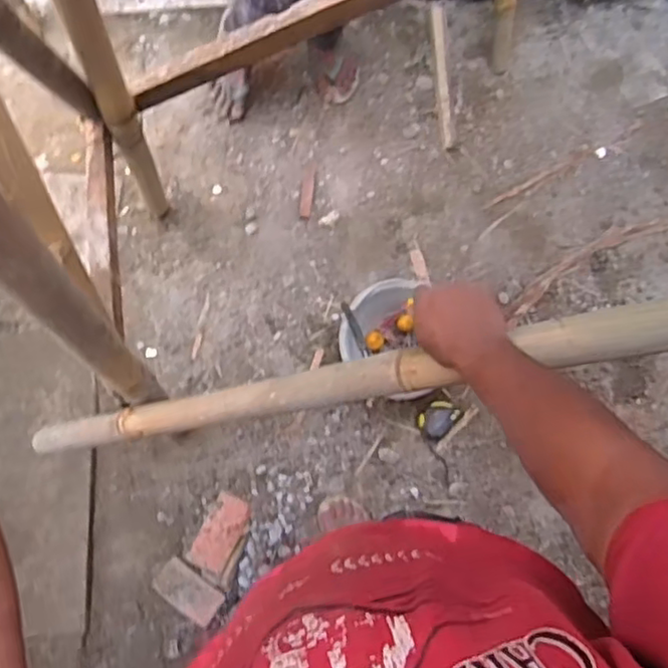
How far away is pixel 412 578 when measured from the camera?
0.44m

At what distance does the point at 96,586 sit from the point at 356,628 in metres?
1.15

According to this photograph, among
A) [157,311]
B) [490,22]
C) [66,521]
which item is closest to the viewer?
[66,521]

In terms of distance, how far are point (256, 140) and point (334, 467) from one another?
2.757ft

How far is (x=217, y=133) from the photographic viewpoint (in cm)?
165.7

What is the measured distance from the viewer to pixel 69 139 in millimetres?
1625

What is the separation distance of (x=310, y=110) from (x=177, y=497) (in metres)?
1.01

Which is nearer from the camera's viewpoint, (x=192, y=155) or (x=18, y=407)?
(x=18, y=407)

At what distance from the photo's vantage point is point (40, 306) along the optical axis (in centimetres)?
59.8

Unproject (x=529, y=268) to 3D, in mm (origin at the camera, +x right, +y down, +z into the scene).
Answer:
(468, -157, 1562)

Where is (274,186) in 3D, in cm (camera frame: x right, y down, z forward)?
(-14.9, -37.2, 163.5)

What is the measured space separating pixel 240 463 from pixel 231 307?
0.36m

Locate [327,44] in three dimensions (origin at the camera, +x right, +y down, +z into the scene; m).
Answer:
(-0.016, -0.729, 1.633)

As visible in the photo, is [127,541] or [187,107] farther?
[187,107]

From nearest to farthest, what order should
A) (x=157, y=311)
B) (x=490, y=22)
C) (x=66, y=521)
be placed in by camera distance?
(x=66, y=521) → (x=157, y=311) → (x=490, y=22)

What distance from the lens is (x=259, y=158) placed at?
1654mm

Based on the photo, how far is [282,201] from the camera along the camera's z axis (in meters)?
1.62

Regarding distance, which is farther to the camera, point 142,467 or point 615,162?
point 615,162

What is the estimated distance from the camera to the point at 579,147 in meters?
1.67

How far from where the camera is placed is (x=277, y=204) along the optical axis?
162.1 cm

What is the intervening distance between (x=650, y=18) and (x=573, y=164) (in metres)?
0.46

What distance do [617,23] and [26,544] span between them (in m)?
1.91

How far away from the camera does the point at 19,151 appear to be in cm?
63.7
